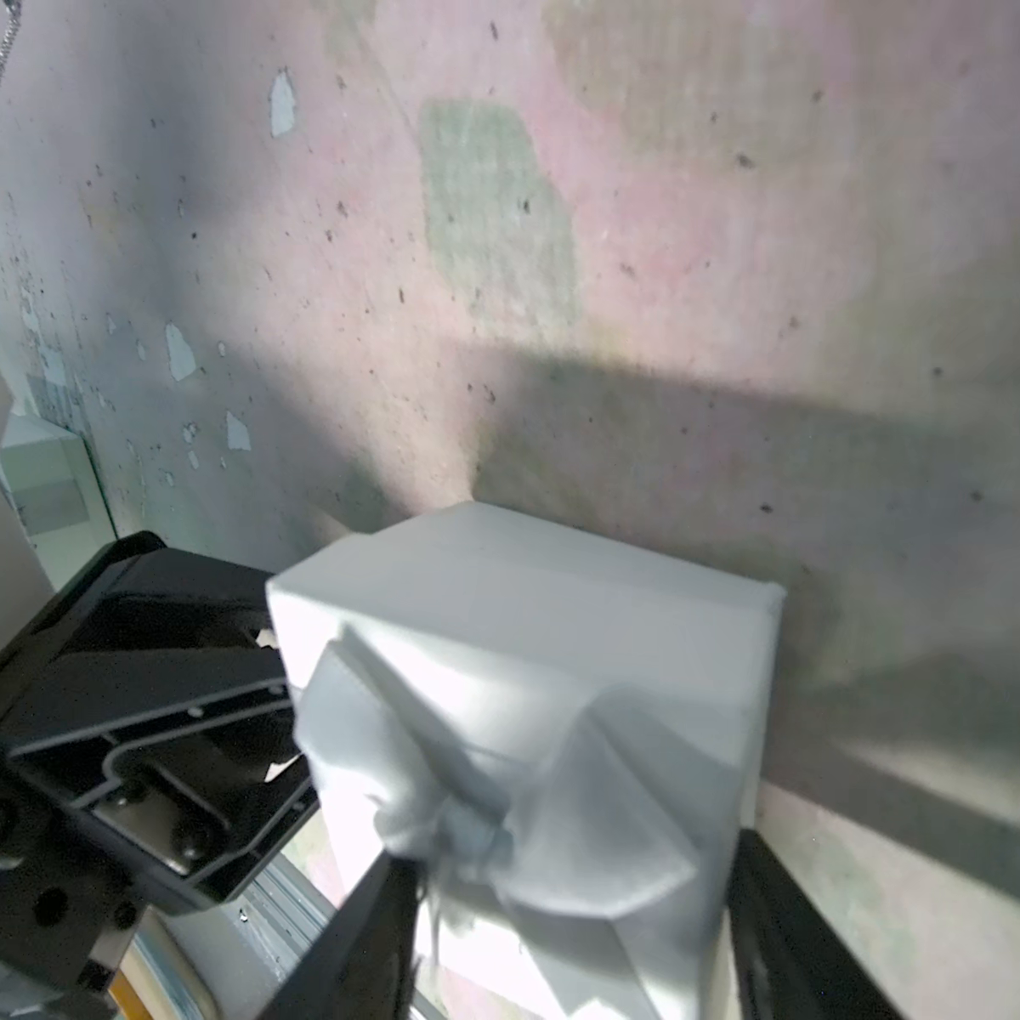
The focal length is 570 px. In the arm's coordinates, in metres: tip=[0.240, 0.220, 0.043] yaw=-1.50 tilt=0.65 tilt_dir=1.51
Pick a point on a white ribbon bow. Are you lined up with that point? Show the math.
White ribbon bow: at (597, 822)
Spot straight below the gripper: (561, 855)
Gap right in the picture ≈ 0.014 m
Gap up in the picture ≈ 0.024 m
Picture right, in the arm's axes = (cos(yaw), sin(yaw)) = (cos(-1.50), sin(-1.50)) = (0.071, -0.997)
Picture up, in the arm's axes = (-sin(yaw), cos(yaw)) = (0.997, 0.071)
Move = gap right * picture right + gap up * picture up = 0.014 * (0.071, -0.997) + 0.024 * (0.997, 0.071) = (0.025, -0.012) m
Goal = tip + move = (0.240, 0.220) + (0.025, -0.012) = (0.265, 0.208) m
Distance to move = sqrt(0.025^2 + (-0.012)^2) = 0.028 m
Lined up (within 0.02 m)? 0.028 >= 0.02, so no
